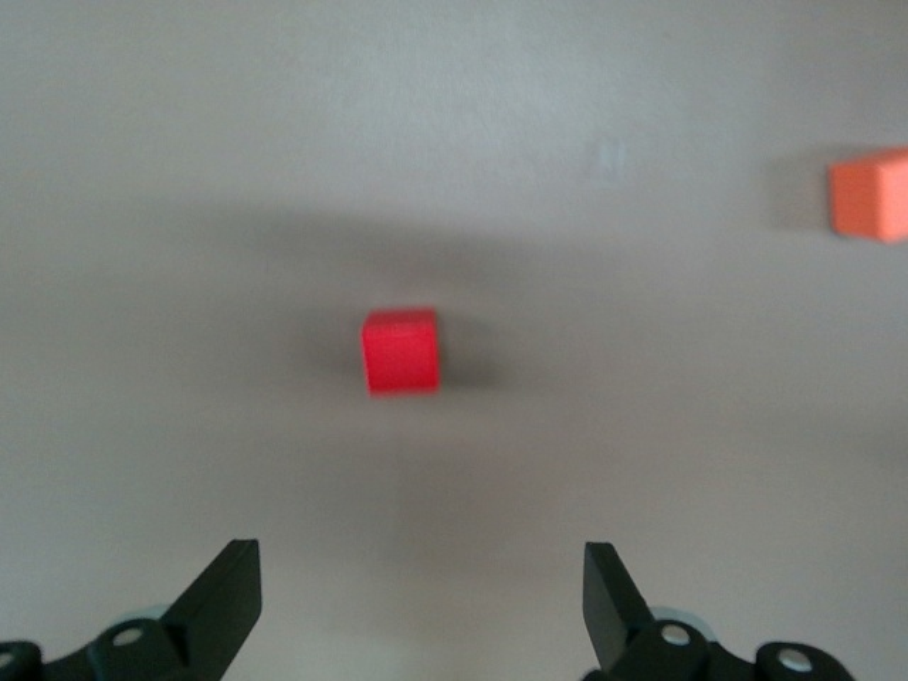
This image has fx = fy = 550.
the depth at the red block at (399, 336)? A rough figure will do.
37 cm
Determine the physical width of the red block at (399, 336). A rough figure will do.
5 cm
